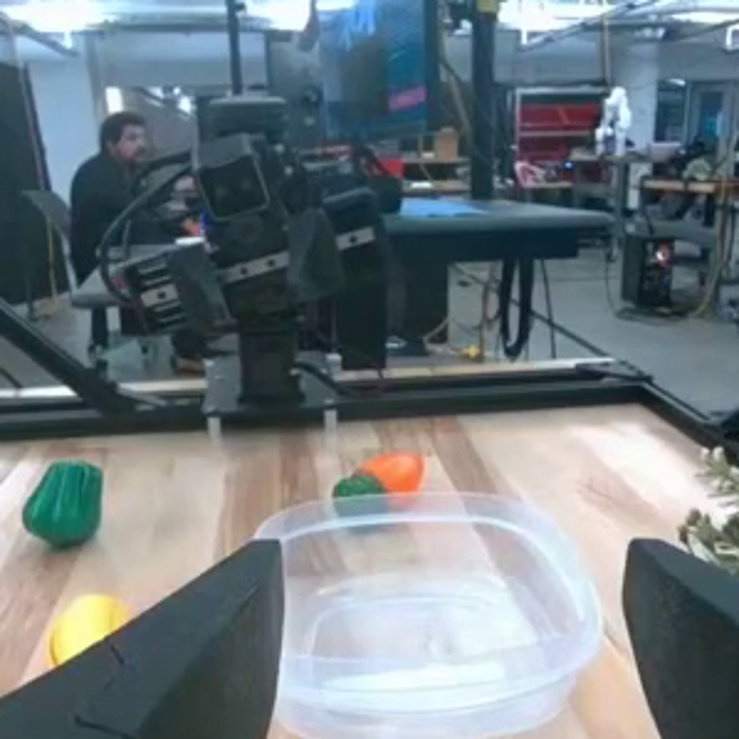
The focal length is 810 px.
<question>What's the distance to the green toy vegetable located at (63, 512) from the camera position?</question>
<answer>approximately 517 mm</answer>
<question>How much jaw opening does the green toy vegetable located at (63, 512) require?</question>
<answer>approximately 46 mm</answer>
